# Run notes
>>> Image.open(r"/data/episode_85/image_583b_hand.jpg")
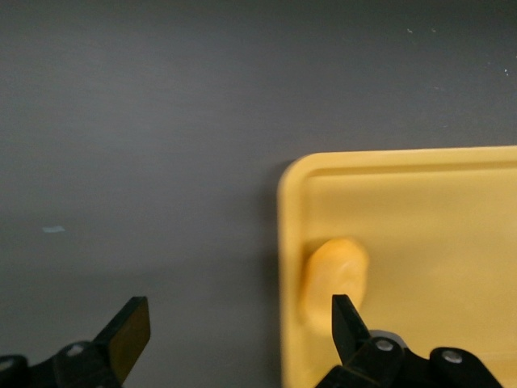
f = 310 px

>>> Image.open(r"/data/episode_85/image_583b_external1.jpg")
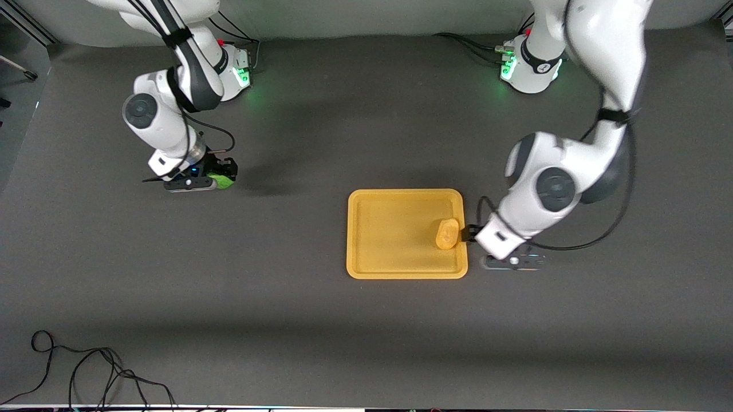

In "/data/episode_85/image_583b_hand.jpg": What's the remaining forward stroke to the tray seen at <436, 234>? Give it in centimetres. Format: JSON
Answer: {"result_cm": 15.7}
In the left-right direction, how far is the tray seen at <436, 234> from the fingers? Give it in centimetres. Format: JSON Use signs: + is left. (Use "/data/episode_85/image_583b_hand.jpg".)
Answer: {"left_cm": -19.0}
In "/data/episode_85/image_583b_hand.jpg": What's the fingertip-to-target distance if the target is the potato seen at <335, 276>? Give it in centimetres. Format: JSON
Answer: {"result_cm": 13.3}
